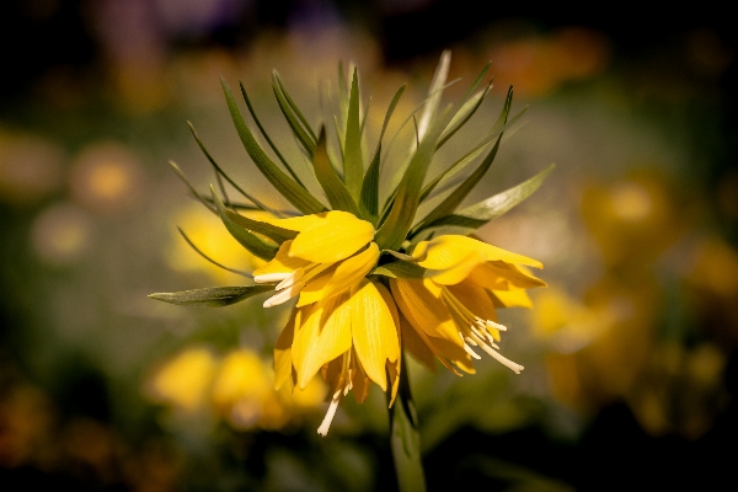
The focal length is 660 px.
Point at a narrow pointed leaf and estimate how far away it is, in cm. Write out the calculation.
Position in the image: (410, 190)
Edges: (385, 249), (447, 110)
Size in the image = √((447 − 385)² + (249 − 110)²) = 152 px
True size ≈ 6.2 cm
Distance from the camera = focal length × true size ÷ size in the image = 660 × 6.2 ÷ 152 = 26.9 cm
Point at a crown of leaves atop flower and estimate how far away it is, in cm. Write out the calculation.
Position in the image: (361, 177)
Edges: (183, 233), (552, 166)
Size in the image = √((552 − 183)² + (233 − 166)²) = 375 px
True size ≈ 16.6 cm
Distance from the camera = focal length × true size ÷ size in the image = 660 × 16.6 ÷ 375 = 29.2 cm
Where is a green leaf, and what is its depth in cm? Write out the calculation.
Position in the image: (468, 182)
Edges: (411, 236), (512, 87)
Size in the image = √((512 − 411)² + (236 − 87)²) = 180 px
True size ≈ 8.0 cm
Distance from the camera = focal length × true size ÷ size in the image = 660 × 8.0 ÷ 180 = 29.3 cm
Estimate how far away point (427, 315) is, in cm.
27.3
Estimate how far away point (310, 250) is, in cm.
26.6
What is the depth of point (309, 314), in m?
0.280
